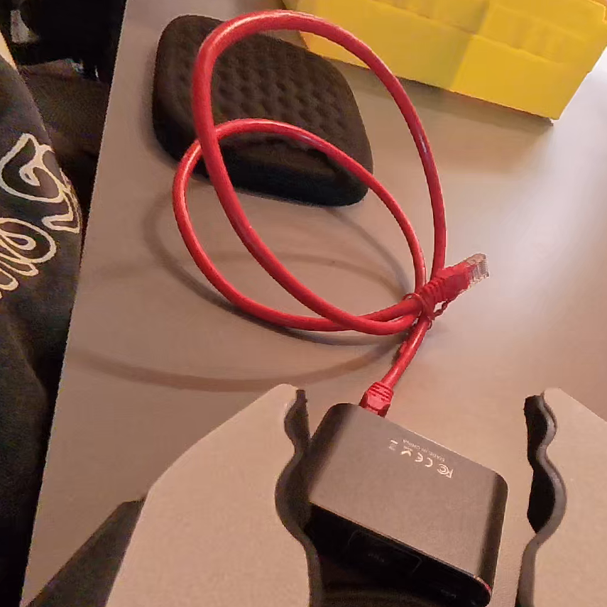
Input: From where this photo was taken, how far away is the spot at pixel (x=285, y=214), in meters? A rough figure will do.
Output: approximately 0.34m
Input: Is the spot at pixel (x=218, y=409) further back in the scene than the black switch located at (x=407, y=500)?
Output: yes
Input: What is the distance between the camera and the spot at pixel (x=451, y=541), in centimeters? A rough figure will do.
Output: approximately 17cm
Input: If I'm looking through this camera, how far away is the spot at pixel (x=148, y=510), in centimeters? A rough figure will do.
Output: approximately 9cm
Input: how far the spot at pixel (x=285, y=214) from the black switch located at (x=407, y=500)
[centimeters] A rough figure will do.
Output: approximately 20cm
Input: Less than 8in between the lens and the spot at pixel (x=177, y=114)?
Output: no
